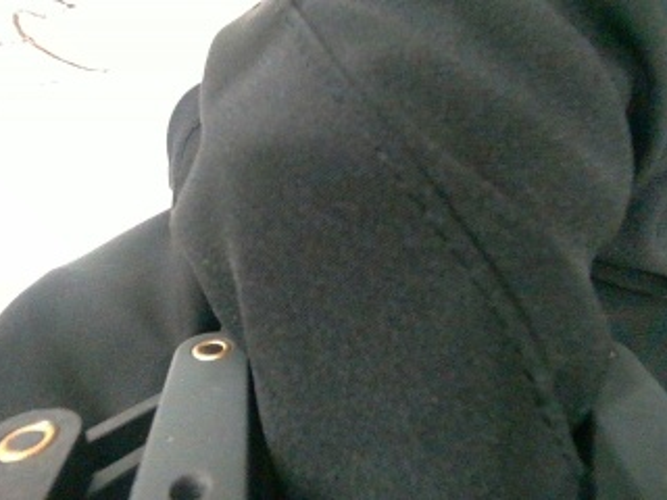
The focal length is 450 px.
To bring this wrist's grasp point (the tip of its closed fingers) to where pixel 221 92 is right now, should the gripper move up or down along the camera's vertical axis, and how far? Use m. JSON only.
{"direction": "up", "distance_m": 0.033}

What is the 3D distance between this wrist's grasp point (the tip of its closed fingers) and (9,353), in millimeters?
110

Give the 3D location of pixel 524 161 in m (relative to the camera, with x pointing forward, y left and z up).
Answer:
(0.062, -0.026, 0.012)

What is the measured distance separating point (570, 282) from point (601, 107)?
2.9cm

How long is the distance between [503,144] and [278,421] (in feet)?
0.163

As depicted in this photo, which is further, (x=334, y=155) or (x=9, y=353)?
(x=9, y=353)

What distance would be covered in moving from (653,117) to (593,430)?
63 mm

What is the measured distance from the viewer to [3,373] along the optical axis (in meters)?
0.131

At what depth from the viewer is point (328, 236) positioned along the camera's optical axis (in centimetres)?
6.1

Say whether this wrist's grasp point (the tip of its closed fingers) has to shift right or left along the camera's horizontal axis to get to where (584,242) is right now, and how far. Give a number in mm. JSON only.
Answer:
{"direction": "right", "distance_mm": 30}

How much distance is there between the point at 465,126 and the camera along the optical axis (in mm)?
61

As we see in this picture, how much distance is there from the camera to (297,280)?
0.063m

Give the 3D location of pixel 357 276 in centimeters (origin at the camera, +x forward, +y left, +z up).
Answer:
(6.1, -0.3, -0.3)

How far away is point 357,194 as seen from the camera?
0.060 m

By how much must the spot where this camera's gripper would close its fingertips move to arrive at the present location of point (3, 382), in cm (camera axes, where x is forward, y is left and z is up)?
(1.6, 10.5, -3.1)

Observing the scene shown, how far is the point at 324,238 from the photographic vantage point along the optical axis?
0.062 metres

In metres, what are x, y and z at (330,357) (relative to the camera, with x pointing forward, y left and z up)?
(0.062, 0.000, -0.015)

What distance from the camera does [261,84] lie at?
6.7cm

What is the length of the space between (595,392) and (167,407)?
0.063 metres

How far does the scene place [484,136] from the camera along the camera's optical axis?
0.061 meters

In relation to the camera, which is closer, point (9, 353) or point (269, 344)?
point (269, 344)

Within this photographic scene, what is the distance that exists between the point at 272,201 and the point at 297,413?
0.030m

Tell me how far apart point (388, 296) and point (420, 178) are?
16mm

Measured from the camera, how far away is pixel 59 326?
138 mm

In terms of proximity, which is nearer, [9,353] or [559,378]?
[559,378]
